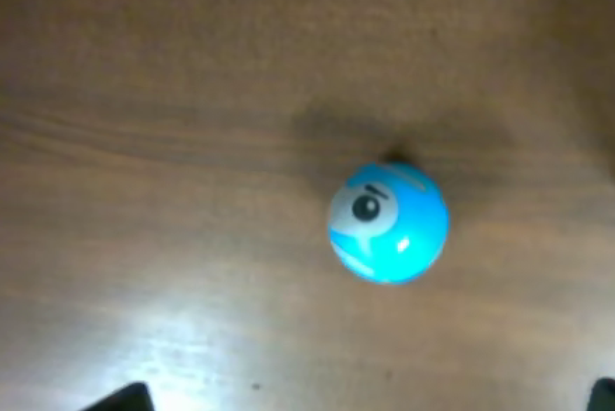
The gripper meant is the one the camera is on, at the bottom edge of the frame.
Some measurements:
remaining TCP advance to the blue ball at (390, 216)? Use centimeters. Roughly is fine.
12
